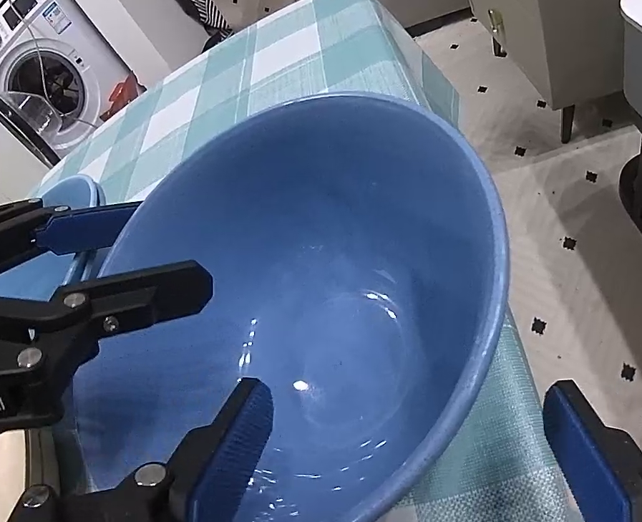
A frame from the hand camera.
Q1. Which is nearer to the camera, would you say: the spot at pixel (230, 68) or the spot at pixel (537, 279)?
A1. spot at pixel (230, 68)

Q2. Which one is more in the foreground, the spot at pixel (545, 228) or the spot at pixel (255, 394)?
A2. spot at pixel (255, 394)

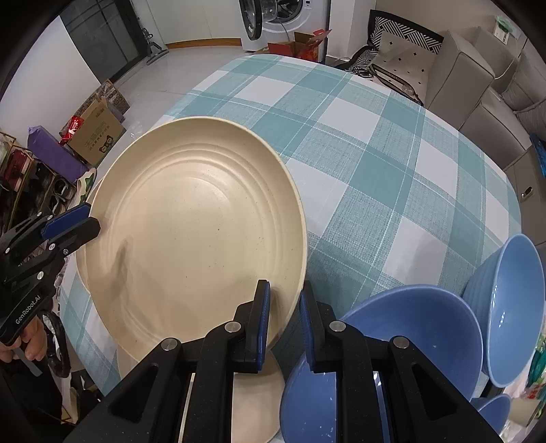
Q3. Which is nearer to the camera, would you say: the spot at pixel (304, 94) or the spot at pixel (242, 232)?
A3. spot at pixel (242, 232)

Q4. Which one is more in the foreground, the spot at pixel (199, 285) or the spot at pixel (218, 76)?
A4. spot at pixel (199, 285)

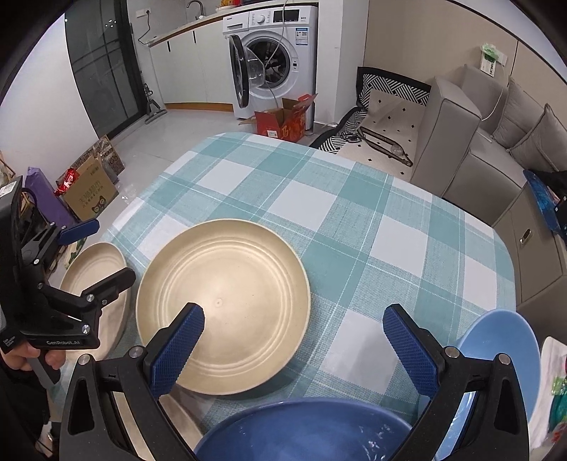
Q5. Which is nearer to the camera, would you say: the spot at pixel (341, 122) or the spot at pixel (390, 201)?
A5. spot at pixel (390, 201)

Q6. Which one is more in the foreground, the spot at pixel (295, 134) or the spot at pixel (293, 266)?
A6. spot at pixel (293, 266)

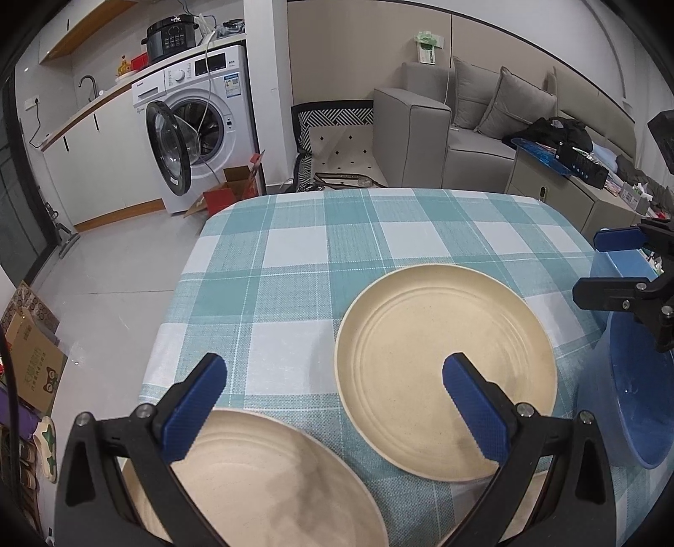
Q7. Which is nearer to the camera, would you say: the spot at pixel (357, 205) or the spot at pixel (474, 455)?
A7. spot at pixel (474, 455)

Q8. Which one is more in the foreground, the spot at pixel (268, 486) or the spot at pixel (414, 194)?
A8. spot at pixel (268, 486)

